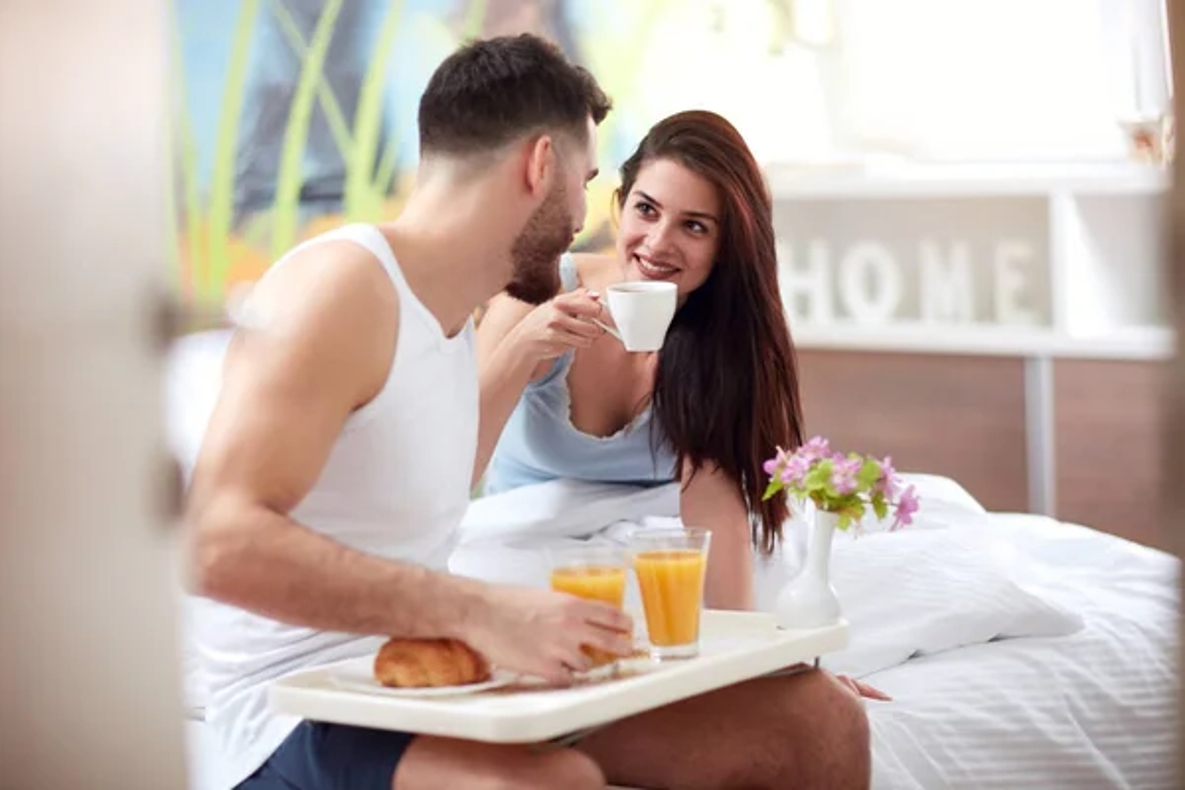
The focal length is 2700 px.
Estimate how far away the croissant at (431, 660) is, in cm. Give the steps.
Edge pixels: (372, 665), (488, 664)
Actual size ≈ 9.8 cm
Size in the image = √((488 - 372)² + (665 - 664)²) = 116 px
Distance = focal length · actual size / size in the image = 2700 · 9.8 / 116 = 228.1 cm
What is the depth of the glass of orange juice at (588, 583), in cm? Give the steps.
Edge pixels: (602, 542), (593, 668)
Actual size ≈ 11.2 cm
Size in the image = √((602 - 593)² + (668 - 542)²) = 126 px
Distance = focal length · actual size / size in the image = 2700 · 11.2 / 126 = 240.0 cm
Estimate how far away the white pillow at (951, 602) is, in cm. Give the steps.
Edge pixels: (823, 665), (1077, 615)
Actual size ≈ 31.1 cm
Size in the image = √((1077 - 823)² + (665 - 615)²) = 259 px
Distance = focal length · actual size / size in the image = 2700 · 31.1 / 259 = 324.2 cm
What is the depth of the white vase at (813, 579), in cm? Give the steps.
Edge pixels: (815, 508), (819, 627)
Actual size ≈ 11.4 cm
Size in the image = √((819 - 815)² + (627 - 508)²) = 119 px
Distance = focal length · actual size / size in the image = 2700 · 11.4 / 119 = 258.7 cm
